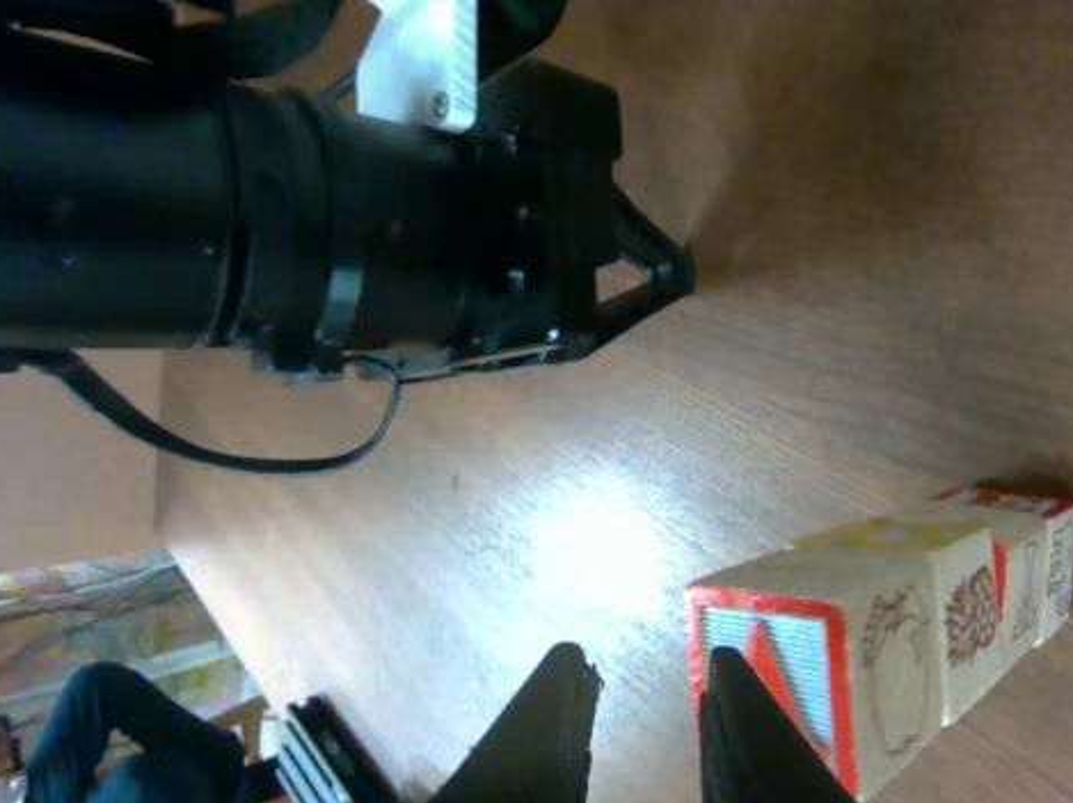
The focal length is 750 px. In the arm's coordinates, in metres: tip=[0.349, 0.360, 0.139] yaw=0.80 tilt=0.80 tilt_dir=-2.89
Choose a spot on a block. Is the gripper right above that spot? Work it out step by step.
Block: at (1016, 513)
Spot straight below the gripper: (735, 637)
Offset right in the picture ≈ 0.014 m
Offset up in the picture ≈ 0.008 m
Picture right, in the arm's axes = (cos(yaw), sin(yaw)) = (cos(0.80), sin(0.80)) = (0.697, 0.717)
Picture up, in the arm's axes = (-sin(yaw), cos(yaw)) = (-0.717, 0.697)
Move = offset right * picture right + offset up * picture up = 0.014 * (0.697, 0.717) + 0.008 * (-0.717, 0.697) = (0.004, 0.016) m
Target = tip + move = (0.349, 0.360) + (0.004, 0.016) = (0.353, 0.376) m
Length of the move = sqrt(0.004^2 + 0.016^2) = 0.016 m
Lined up (within 0.02 m)? 0.016 < 0.02, so yes
